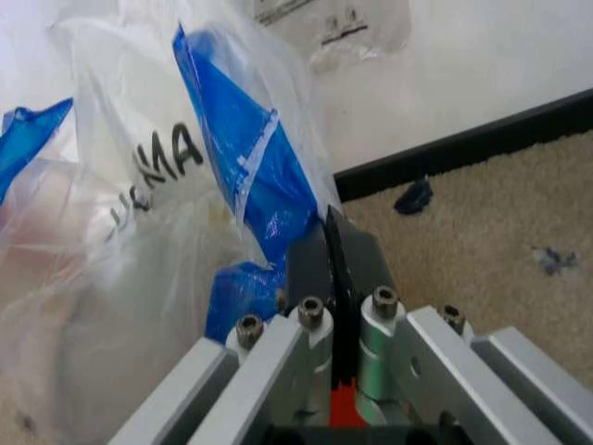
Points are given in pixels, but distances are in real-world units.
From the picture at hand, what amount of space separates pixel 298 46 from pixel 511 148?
0.342 metres

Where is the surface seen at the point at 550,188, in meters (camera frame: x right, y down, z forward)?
(0.353, -0.037, 0.406)

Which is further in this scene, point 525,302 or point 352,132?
point 352,132

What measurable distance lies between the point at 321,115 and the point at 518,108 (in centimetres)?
28.1

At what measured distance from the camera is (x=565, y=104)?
40.6 cm

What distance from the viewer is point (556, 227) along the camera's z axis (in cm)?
37.9

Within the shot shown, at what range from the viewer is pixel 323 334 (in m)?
0.084

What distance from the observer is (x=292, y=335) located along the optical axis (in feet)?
0.248

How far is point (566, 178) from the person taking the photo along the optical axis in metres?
0.402

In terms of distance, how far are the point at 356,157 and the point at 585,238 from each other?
1.010ft

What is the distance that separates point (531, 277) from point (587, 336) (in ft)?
0.220

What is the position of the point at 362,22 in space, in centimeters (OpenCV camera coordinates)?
(8.9, -19.3, 38.0)

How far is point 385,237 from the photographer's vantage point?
1.615 ft

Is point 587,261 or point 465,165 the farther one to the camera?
point 465,165

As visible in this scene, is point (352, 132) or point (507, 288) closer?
point (507, 288)

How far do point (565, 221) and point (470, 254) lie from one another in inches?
4.45

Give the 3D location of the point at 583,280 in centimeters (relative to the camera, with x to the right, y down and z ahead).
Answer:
(33.1, 4.7, 33.8)

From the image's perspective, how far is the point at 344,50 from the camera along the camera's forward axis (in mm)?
414

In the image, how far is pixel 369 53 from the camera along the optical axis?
15.69 inches

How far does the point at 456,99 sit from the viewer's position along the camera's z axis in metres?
0.430

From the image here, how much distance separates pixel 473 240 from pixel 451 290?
0.223ft
